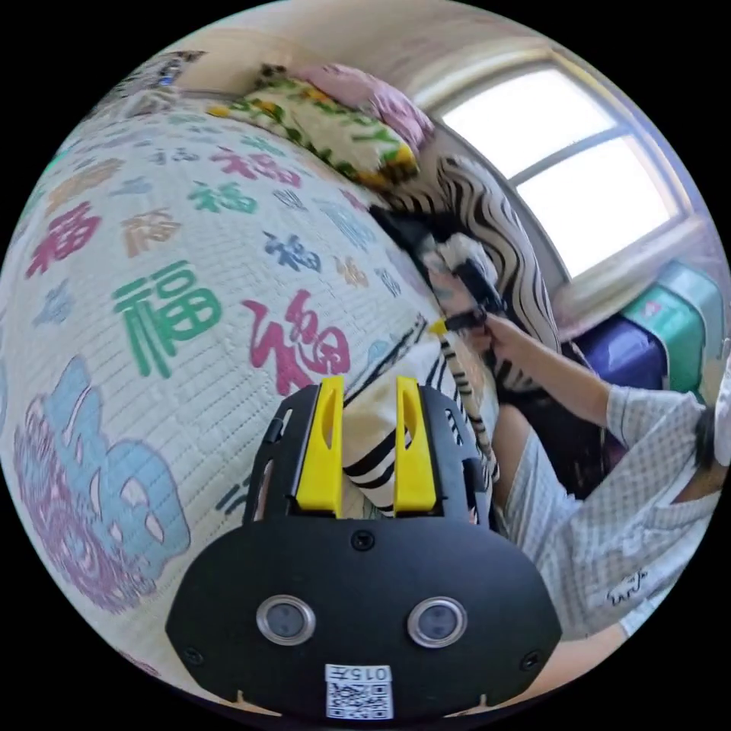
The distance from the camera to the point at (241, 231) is 18.7cm.
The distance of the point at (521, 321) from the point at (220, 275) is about 67.6cm.
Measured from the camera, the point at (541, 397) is 56.8cm away.
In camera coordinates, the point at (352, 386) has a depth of 21.5cm.
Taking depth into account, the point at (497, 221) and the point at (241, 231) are 70.5cm apart.
